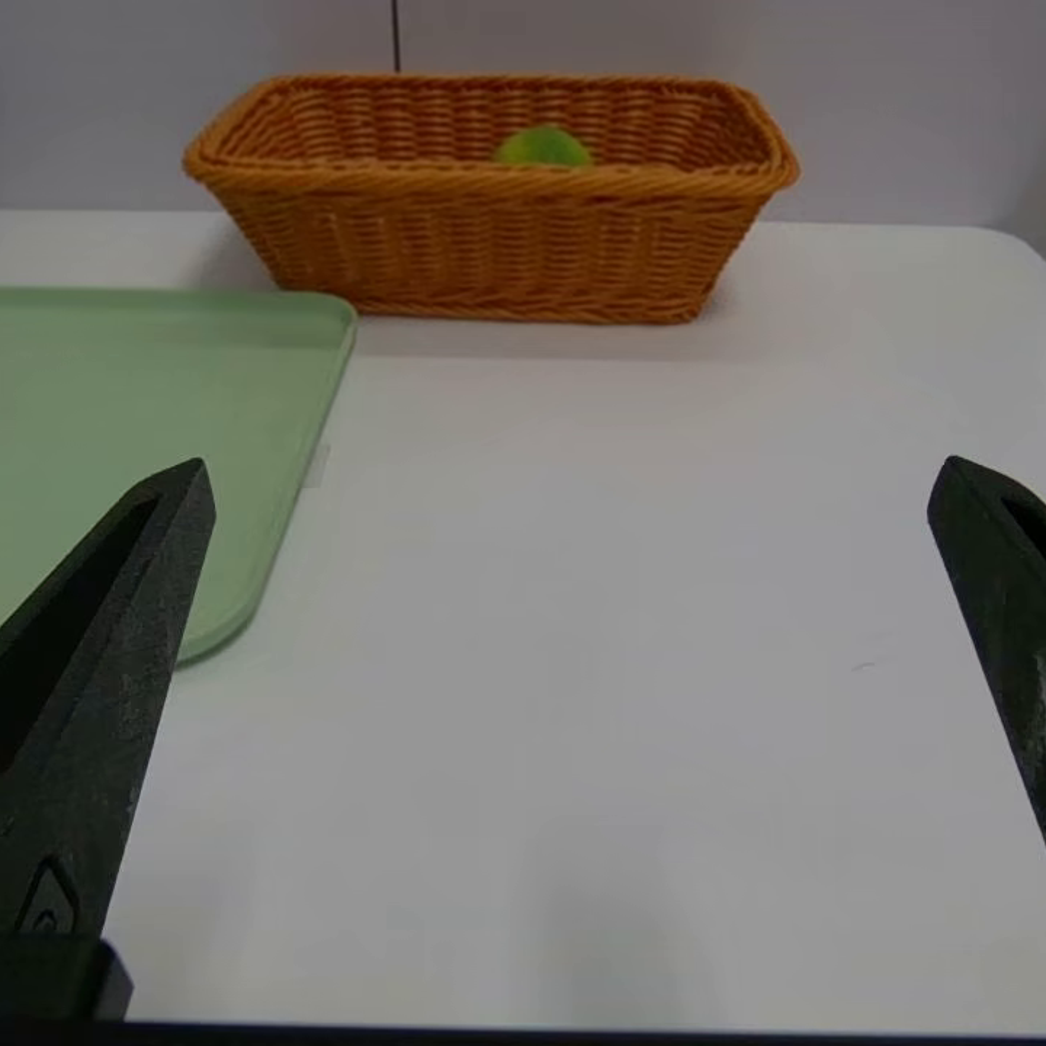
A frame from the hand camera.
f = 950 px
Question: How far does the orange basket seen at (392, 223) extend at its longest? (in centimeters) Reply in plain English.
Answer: Looks like 25.5cm.

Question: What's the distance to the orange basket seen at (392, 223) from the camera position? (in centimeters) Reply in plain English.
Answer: The camera is 45.0cm from the orange basket seen at (392, 223).

